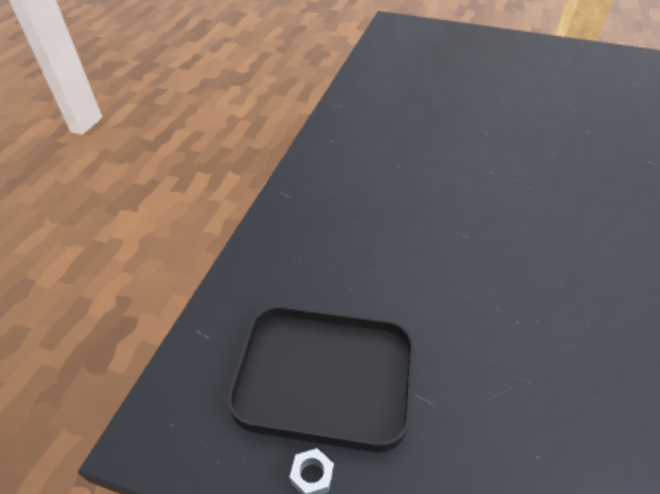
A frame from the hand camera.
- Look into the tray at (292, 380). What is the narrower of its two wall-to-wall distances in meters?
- 0.125 metres
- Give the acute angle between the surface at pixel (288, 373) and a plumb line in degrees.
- 90 degrees
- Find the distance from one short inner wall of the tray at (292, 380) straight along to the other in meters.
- 0.157 metres
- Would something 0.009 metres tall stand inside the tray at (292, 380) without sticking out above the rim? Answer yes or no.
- yes
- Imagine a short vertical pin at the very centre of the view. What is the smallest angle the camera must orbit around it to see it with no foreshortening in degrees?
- 46 degrees
